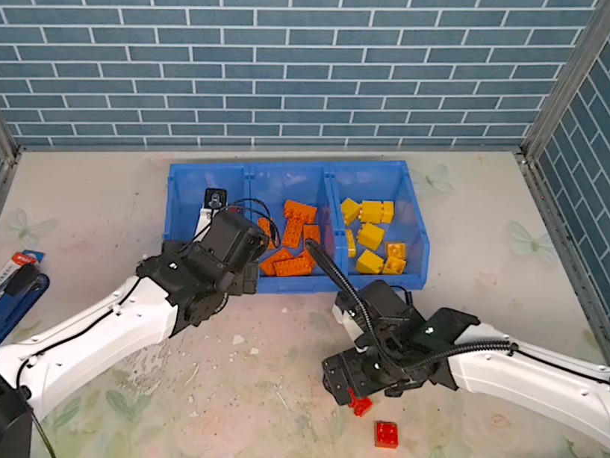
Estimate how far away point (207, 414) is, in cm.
87.3
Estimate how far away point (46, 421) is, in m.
0.87
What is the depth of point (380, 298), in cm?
69.2
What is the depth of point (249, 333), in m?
0.96
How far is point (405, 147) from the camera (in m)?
1.30
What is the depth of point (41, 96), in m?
1.17
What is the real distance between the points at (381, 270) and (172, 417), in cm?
44.5
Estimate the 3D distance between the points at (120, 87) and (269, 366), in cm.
64.1
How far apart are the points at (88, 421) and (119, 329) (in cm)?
42.9
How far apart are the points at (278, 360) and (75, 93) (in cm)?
69.6
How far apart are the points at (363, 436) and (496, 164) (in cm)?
70.2
